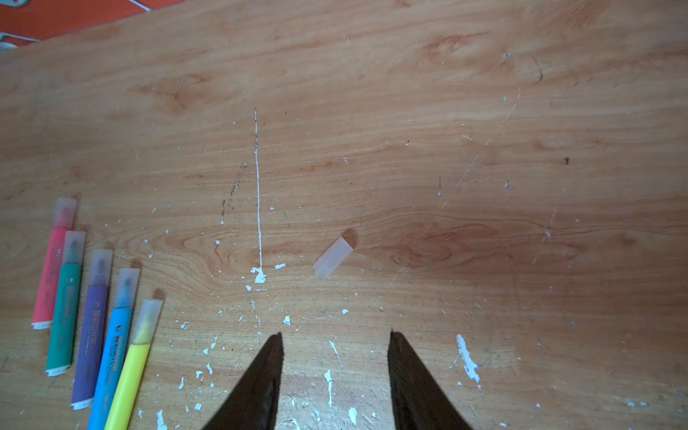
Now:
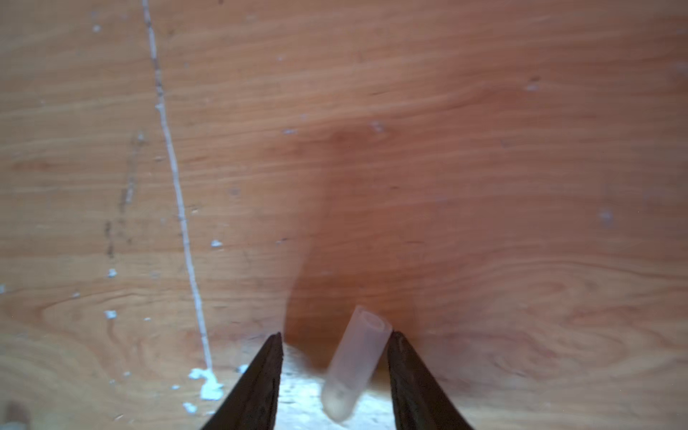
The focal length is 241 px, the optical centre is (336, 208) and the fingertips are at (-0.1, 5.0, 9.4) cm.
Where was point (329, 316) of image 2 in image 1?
[319, 240]
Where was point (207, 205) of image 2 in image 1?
[270, 192]
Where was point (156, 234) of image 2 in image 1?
[245, 205]
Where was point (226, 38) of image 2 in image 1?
[286, 126]
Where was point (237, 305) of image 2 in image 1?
[277, 236]
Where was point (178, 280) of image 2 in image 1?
[252, 225]
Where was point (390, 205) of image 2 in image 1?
[349, 191]
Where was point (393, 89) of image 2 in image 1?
[352, 145]
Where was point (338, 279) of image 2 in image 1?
[324, 223]
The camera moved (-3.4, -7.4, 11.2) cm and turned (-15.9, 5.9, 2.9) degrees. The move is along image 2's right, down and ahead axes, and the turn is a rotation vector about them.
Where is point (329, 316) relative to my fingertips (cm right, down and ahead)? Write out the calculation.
Match in image 1: (319, 240)
Lens distortion: small
Corrected for the turn = (319, 240) rotated by (15.9, -5.9, -2.9) degrees = (294, 174)
Shift in y = 174 - 316 = -142 px
Pixels from centre = 174 - 208 = -34 px
Depth = (focal length · move down - pixels from centre · move ahead) / shift = (241 · (-7.4) - (-34) · 11.2) / (-142) = (-1783.4 - (-380.8)) / (-142) = -1402.6 / (-142) = 9.9 cm
Right of the camera ≈ -0.2 cm
Down from the camera ≈ 4.1 cm
Offset = (right, down, depth) - fingertips = (-0.2, 4.1, 9.9) - (-0.1, 5.0, 9.4) = (-0.1, -0.9, 0.5) cm
Would closing now pinch that exact spot? maybe
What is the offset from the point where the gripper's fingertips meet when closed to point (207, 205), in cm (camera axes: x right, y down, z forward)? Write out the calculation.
Match in image 1: (270, 192)
Lens distortion: small
Corrected for the turn = (270, 192) rotated by (15.9, -5.9, -2.9) degrees = (235, 124)
Shift in y = 124 - 205 = -81 px
Pixels from centre = 124 - 208 = -84 px
Depth = (focal length · move down - pixels from centre · move ahead) / shift = (241 · (-7.4) - (-84) · 11.2) / (-81) = (-1783.4 - (-940.8)) / (-81) = -842.6 / (-81) = 10.4 cm
Right of the camera = (x - centre x) · depth / focal length = (207 - 336) · 10.4 / 241 = -5.6 cm
Down from the camera = (y - centre y) · depth / focal length = (205 - 208) · 10.4 / 241 = -0.1 cm
Offset = (right, down, depth) - fingertips = (-5.6, -0.1, 10.4) - (-0.1, 5.0, 9.4) = (-5.5, -5.1, 1.0) cm
Would closing now pinch that exact spot? no
